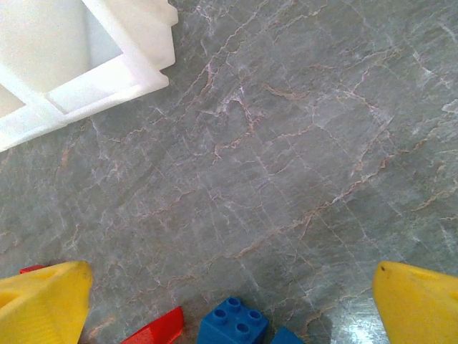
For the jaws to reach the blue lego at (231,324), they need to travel 0.1 centimetres left, 8.4 centimetres down and 4.1 centimetres forward.
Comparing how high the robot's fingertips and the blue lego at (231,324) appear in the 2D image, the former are higher.
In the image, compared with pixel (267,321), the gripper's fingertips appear higher.
